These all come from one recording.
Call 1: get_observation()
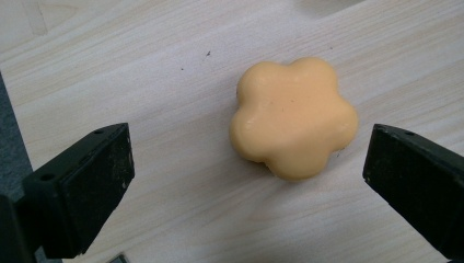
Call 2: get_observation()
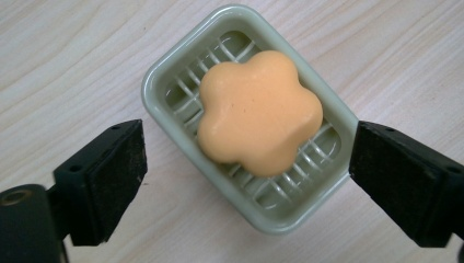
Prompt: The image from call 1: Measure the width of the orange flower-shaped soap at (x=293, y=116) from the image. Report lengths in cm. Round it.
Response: 6

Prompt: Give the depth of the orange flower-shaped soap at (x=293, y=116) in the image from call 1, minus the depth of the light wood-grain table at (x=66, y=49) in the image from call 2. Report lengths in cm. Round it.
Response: -5

